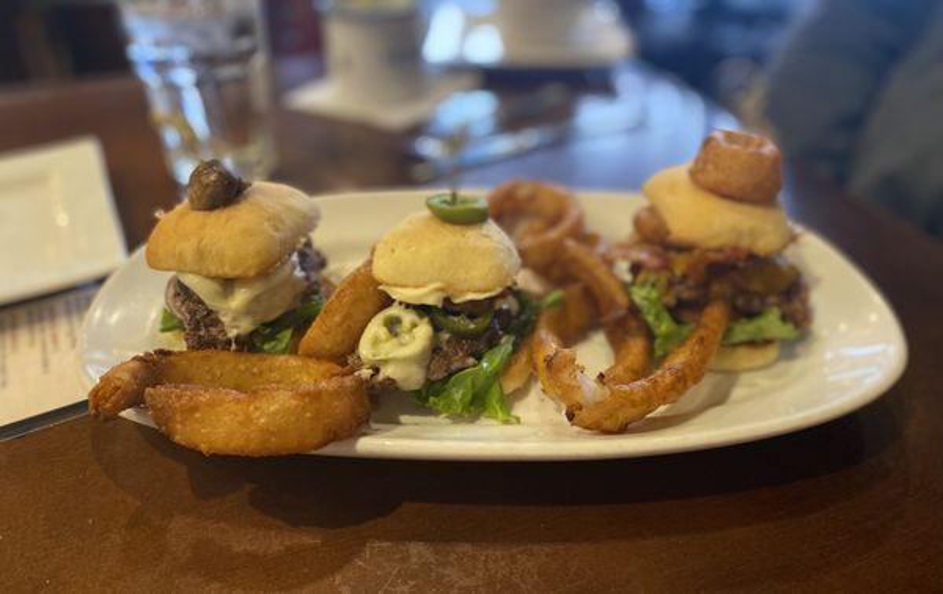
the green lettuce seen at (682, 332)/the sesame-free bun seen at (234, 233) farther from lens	The green lettuce.
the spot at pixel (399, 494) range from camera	381 millimeters.
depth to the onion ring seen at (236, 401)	364 millimeters.
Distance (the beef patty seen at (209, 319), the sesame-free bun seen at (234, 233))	43 millimeters.
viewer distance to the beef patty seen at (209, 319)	419 millimeters.
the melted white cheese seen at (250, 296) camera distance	412 millimeters.
